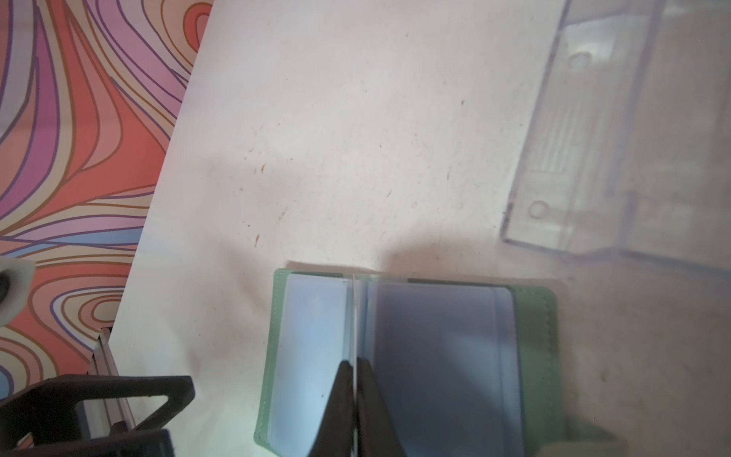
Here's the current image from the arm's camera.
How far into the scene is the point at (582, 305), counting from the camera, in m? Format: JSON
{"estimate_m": 0.092}

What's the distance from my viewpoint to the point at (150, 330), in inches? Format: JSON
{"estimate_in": 12.6}

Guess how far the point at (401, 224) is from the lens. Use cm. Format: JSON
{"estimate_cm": 14.2}

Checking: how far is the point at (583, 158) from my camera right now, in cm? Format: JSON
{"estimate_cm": 10.0}

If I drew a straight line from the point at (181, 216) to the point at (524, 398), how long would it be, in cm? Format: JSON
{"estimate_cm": 38.1}

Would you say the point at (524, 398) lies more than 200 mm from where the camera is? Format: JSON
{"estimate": false}

